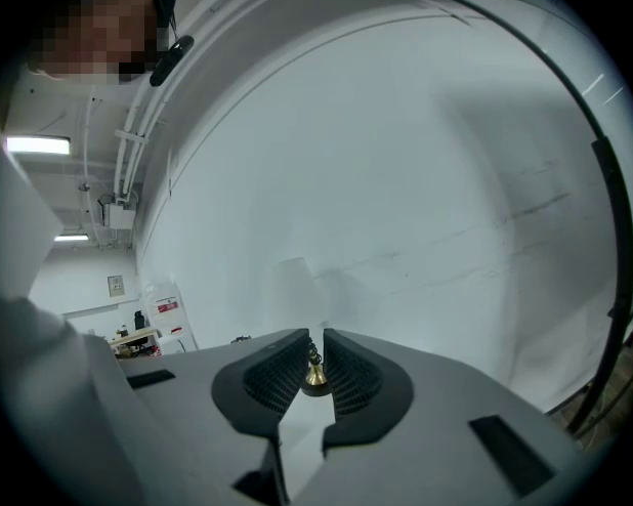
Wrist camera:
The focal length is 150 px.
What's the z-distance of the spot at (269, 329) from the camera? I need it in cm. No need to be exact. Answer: 58 centimeters
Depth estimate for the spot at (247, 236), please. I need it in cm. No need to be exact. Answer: 62 centimeters
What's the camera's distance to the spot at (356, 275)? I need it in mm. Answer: 425 millimeters
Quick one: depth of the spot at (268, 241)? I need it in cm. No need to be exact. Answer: 56 centimeters
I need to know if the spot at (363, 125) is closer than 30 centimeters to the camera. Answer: no
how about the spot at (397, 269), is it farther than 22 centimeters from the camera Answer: yes
